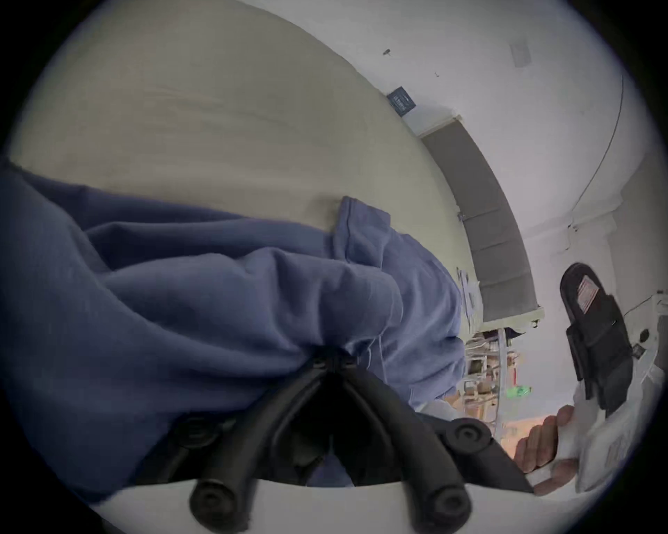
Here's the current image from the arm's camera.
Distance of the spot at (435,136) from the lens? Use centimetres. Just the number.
93
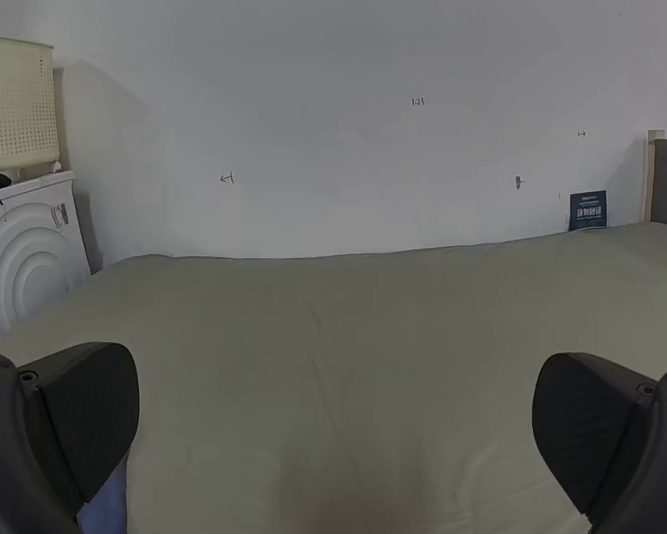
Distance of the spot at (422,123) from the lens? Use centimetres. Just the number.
102
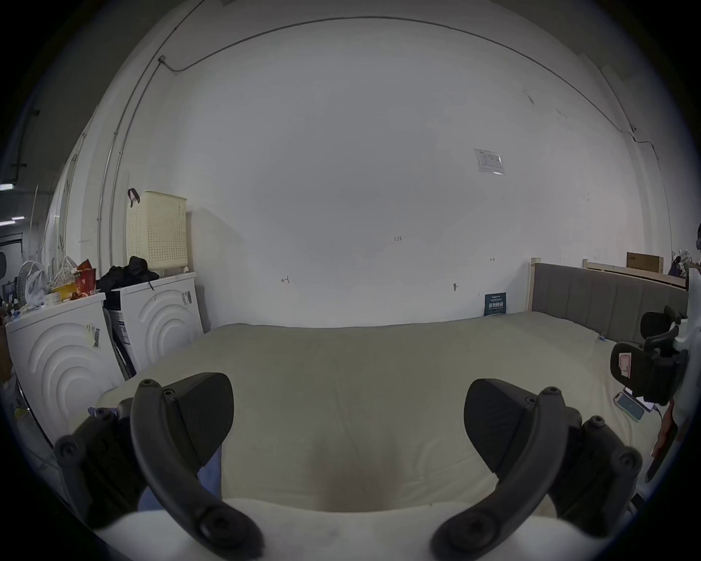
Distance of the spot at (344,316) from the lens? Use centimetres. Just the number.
116
